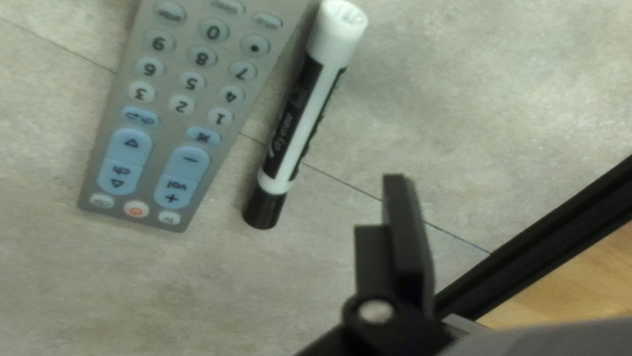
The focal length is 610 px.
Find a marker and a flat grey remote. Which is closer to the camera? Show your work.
Marker: pixel (304, 112), depth: about 24.3 cm
Flat grey remote: pixel (199, 66), depth: about 21.2 cm
Depths: 21.2 < 24.3
Closer: flat grey remote
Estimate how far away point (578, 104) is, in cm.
27.5
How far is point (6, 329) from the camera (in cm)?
36.3
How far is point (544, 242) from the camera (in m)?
0.326
